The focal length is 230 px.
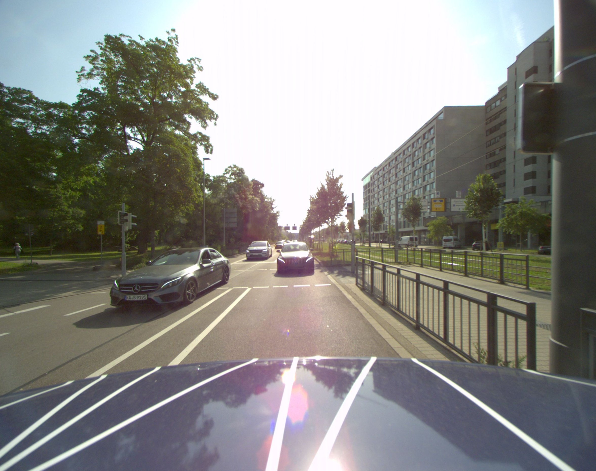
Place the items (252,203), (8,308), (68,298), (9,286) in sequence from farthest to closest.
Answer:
(252,203), (9,286), (68,298), (8,308)

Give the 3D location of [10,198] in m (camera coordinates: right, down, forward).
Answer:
(-15.79, -2.00, 12.54)

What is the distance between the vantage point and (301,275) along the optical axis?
10.8 m

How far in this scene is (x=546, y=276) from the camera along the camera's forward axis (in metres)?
9.35

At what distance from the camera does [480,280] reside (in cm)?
787

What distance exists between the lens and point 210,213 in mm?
23223

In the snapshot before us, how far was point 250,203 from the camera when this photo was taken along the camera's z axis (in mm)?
33161

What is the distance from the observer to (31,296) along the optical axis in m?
7.72

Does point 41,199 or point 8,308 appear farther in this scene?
point 41,199

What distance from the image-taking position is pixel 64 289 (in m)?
8.76

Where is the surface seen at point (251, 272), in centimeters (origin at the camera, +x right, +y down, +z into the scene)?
(-259, 205, 1260)

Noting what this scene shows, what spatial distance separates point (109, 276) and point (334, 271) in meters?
11.9

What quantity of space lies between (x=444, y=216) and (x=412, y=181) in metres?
26.7

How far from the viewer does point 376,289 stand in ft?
18.1

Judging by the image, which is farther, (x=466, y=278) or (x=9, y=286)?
(x=9, y=286)

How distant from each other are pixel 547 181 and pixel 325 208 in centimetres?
5132

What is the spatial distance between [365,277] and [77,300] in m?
9.14

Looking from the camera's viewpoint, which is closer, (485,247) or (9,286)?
(9,286)

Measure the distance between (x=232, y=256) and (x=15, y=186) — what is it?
51.3ft

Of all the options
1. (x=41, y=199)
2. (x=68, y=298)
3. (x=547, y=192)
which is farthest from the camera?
(x=547, y=192)

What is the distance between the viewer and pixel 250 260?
64.9ft

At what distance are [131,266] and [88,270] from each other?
9.10 ft

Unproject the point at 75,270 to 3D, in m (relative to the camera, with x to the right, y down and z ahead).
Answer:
(-13.74, 2.16, 13.99)
